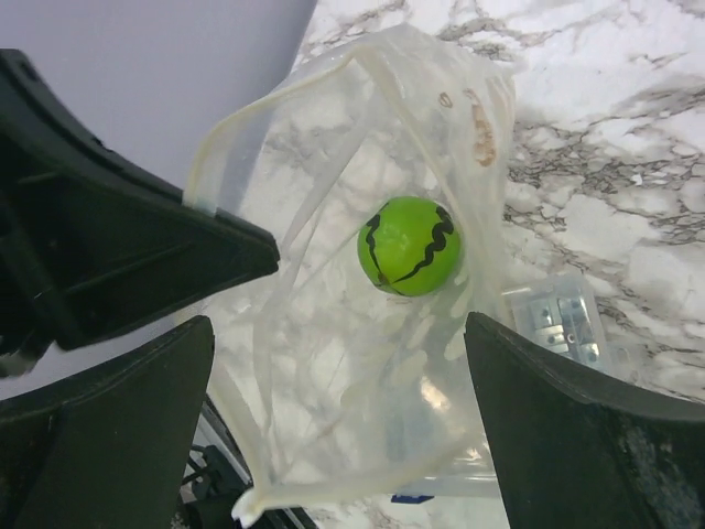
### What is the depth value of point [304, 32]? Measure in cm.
60.9 cm

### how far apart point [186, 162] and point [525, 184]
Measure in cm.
45.7 cm

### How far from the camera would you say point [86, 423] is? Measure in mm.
78 mm

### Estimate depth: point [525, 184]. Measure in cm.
35.1 cm

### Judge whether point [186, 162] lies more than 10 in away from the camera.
yes

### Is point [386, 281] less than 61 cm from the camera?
yes

